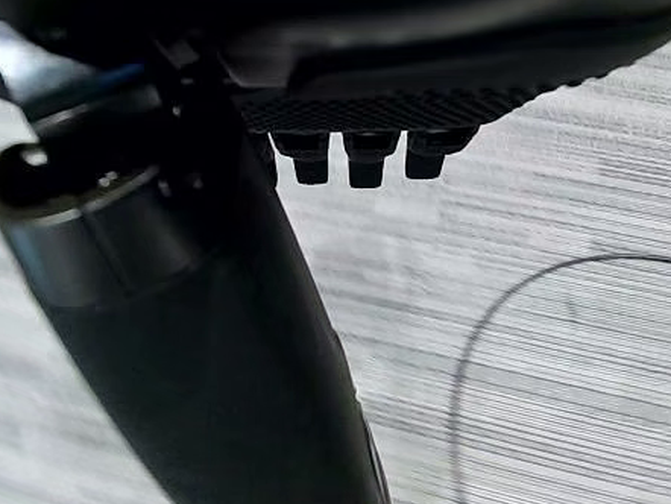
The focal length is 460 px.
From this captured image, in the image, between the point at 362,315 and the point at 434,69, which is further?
the point at 362,315

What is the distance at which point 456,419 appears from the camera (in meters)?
0.576

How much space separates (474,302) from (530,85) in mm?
576

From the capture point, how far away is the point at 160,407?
2.07 inches

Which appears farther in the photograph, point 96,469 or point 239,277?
point 96,469

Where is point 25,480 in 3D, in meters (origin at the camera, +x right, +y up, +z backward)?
(-0.404, -0.297, -0.588)

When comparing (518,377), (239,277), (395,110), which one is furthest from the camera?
(518,377)

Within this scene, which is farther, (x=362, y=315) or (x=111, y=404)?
(x=362, y=315)

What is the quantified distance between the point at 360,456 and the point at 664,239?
2.318ft

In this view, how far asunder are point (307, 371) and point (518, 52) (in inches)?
1.86

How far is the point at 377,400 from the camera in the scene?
0.584 m

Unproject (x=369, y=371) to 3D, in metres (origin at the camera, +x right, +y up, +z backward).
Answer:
(0.045, -0.156, -0.594)

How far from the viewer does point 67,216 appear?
4.2cm

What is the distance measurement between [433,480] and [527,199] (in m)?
0.396

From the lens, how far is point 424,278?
0.621 meters

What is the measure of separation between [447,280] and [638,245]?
263 millimetres

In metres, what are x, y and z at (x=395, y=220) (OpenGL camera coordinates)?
(0.084, 0.044, -0.646)

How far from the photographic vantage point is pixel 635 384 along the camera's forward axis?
0.577 m

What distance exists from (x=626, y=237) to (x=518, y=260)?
0.149 metres

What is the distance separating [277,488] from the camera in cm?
6.2

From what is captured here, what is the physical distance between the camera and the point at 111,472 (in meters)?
0.584

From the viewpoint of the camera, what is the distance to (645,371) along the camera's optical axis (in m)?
0.580

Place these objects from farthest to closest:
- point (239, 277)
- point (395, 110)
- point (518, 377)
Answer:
1. point (518, 377)
2. point (395, 110)
3. point (239, 277)
